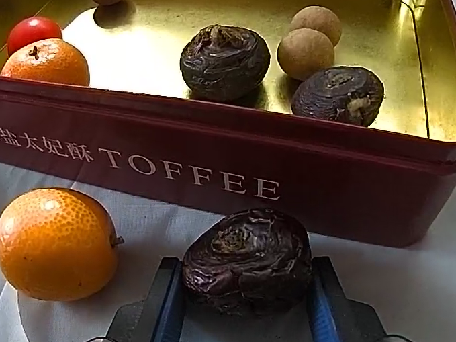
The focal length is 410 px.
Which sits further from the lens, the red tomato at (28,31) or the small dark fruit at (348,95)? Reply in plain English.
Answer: Of the small dark fruit at (348,95) and the red tomato at (28,31), the camera is farther from the red tomato.
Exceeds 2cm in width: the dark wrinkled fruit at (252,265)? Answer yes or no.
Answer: Yes.
